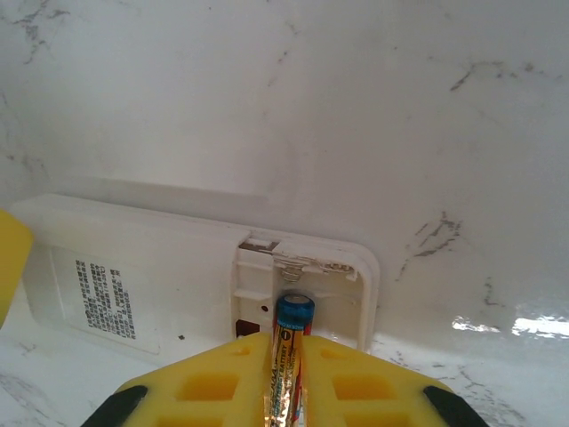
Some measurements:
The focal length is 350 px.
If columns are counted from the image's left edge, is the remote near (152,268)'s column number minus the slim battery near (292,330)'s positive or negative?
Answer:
Negative
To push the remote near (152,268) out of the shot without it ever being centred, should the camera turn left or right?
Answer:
Right
